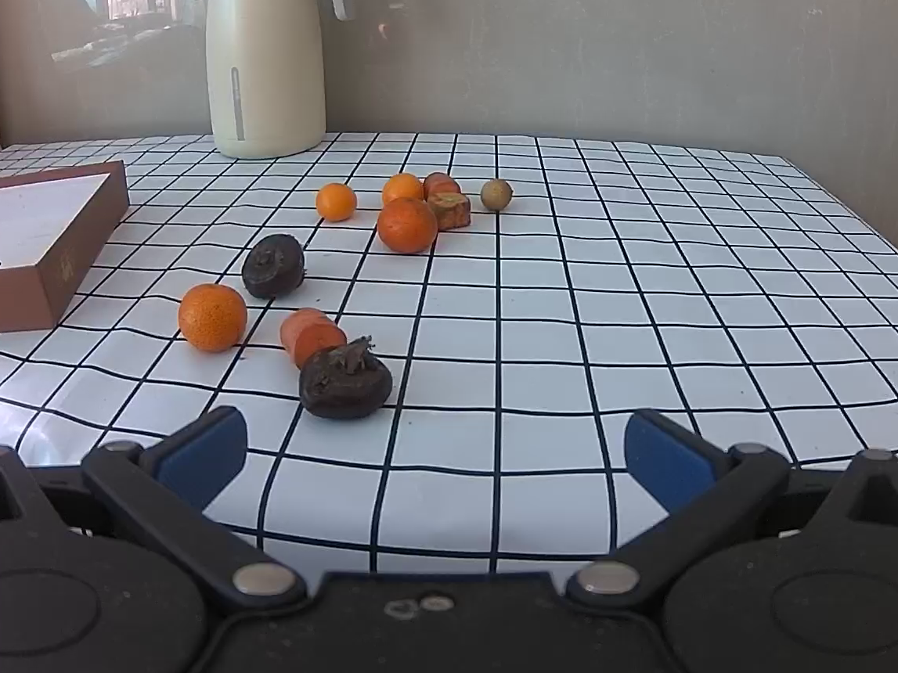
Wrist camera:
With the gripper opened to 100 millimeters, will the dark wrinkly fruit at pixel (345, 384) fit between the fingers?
Yes.
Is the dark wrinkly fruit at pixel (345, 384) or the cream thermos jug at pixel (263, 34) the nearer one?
The dark wrinkly fruit.
